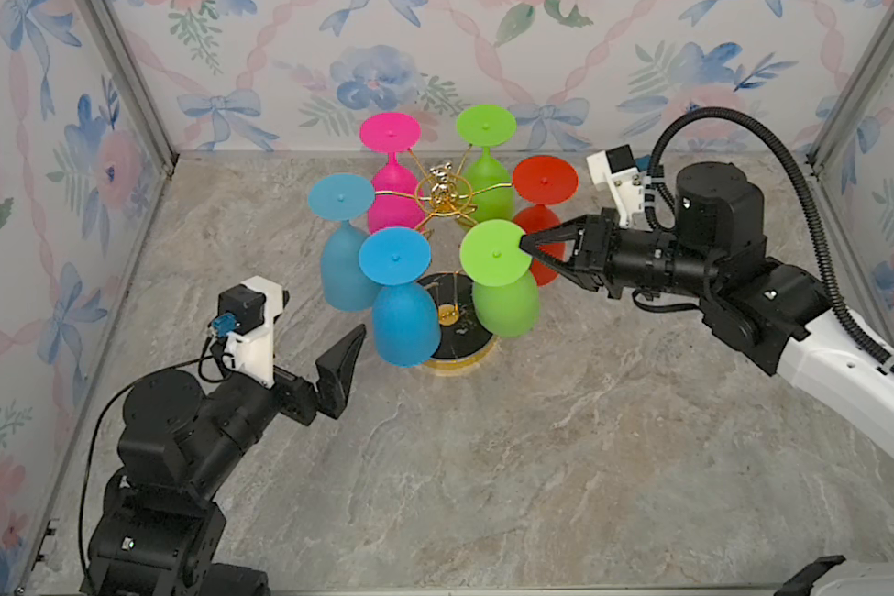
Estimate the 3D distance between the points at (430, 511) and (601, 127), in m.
0.72
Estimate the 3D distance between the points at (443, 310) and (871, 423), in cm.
60.2
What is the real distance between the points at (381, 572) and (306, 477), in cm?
15.1
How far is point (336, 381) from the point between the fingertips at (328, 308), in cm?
10.1
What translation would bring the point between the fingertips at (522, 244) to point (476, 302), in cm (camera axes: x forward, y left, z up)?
9.5, 4.4, -7.0
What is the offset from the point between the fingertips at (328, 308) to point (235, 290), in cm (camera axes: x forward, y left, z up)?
-11.8, 5.6, 2.9
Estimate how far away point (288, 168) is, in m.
1.22
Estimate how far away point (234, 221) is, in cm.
114.5
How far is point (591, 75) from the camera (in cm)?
114.7
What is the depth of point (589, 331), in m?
1.01
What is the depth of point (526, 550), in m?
0.82
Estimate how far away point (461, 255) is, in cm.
71.5
